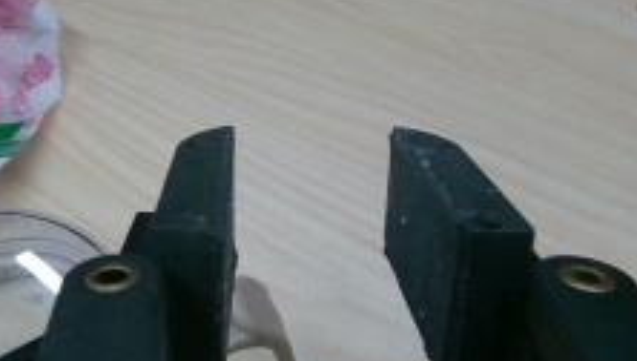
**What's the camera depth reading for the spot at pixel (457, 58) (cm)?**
approximately 33.3 cm

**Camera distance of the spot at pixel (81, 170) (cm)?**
approximately 29.2 cm

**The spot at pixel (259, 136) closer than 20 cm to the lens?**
no

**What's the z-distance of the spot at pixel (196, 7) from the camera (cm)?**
approximately 37.5 cm

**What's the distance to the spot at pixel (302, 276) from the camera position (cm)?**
approximately 25.2 cm

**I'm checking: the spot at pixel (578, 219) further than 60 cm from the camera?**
no

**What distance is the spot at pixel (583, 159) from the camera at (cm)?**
approximately 28.5 cm

